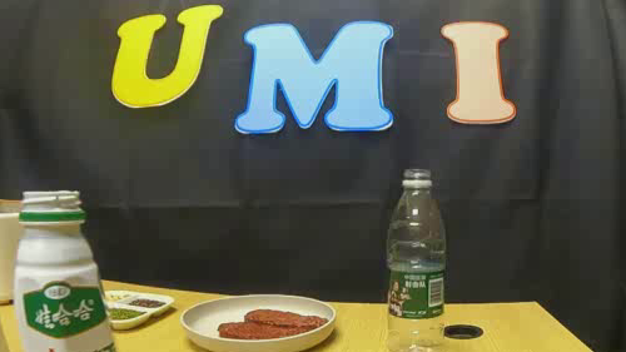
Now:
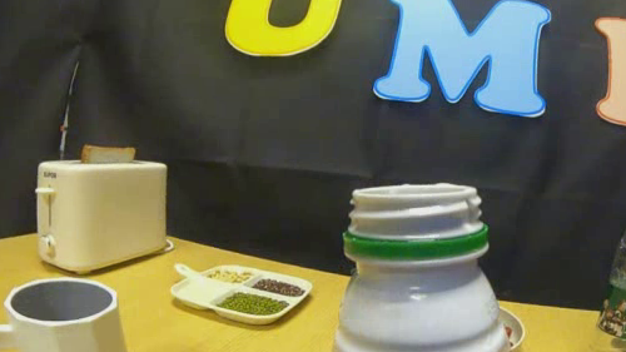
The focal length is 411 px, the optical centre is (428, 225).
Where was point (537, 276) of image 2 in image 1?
hidden
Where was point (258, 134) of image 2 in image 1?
[146, 177]
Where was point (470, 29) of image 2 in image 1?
[316, 57]
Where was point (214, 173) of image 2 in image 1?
[110, 218]
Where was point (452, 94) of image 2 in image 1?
[304, 120]
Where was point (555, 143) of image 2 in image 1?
[407, 152]
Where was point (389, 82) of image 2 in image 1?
[248, 117]
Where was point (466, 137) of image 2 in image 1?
[321, 158]
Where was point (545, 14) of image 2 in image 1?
[387, 31]
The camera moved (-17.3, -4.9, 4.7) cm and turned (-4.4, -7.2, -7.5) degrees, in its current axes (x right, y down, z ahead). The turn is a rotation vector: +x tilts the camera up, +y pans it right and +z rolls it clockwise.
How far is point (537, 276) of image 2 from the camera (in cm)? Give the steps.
In image 1: hidden, so can't triangulate
Depth ≈ 82.8 cm
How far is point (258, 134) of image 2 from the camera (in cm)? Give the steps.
In image 1: (146, 177)
Lens distortion: too large to triangulate
Depth ≈ 83.8 cm
